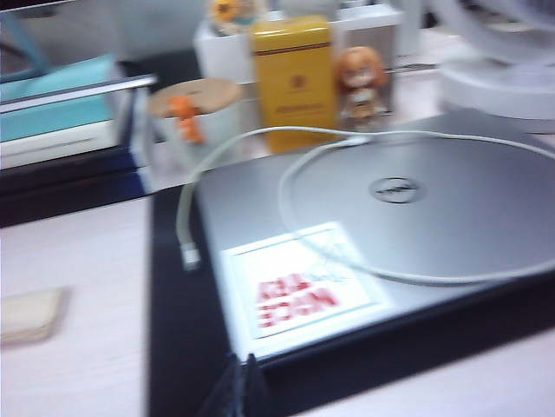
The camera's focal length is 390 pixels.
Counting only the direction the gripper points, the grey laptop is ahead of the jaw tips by 8 inches.
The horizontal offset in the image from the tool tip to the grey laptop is 5 inches right.
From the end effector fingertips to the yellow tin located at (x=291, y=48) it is 14 inches.
